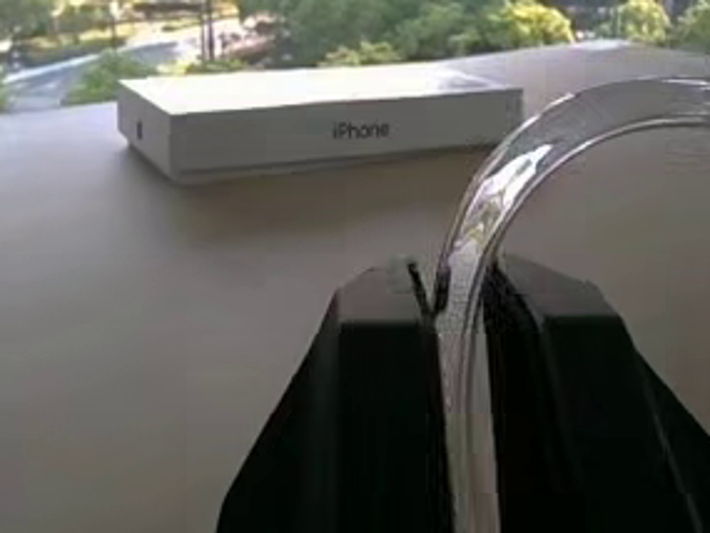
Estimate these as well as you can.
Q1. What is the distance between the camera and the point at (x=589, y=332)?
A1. 7.7 centimetres

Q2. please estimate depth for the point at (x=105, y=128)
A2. 50.4 centimetres

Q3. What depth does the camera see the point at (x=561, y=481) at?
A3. 6.7 centimetres

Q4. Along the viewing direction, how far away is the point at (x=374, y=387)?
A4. 7.2 centimetres

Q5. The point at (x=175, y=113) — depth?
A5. 41.6 centimetres

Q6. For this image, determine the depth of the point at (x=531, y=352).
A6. 7.7 centimetres

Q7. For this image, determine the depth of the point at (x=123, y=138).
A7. 48.7 centimetres

